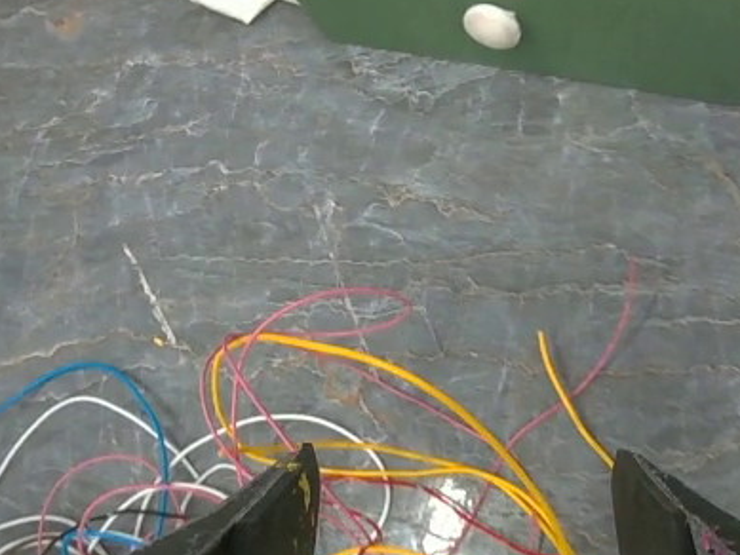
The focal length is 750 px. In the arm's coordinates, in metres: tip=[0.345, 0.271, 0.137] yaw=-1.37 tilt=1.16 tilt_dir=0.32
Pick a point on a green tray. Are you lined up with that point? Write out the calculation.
Green tray: pixel (651, 0)
Spot straight below the gripper: (557, 516)
Gap right in the picture ≈ 0.045 m
Gap up in the picture ≈ 0.155 m
Picture right, in the arm's axes = (cos(yaw), sin(yaw)) = (cos(-1.37), sin(-1.37)) = (0.199, -0.980)
Picture up, in the arm's axes = (-sin(yaw), cos(yaw)) = (0.980, 0.199)
Move = gap right * picture right + gap up * picture up = 0.045 * (0.199, -0.980) + 0.155 * (0.980, 0.199) = (0.161, -0.013) m
Target = tip + move = (0.345, 0.271) + (0.161, -0.013) = (0.506, 0.258) m
Length of the move = sqrt(0.161^2 + (-0.013)^2) = 0.162 m
Lined up (within 0.02 m)? 0.162 >= 0.02, so no
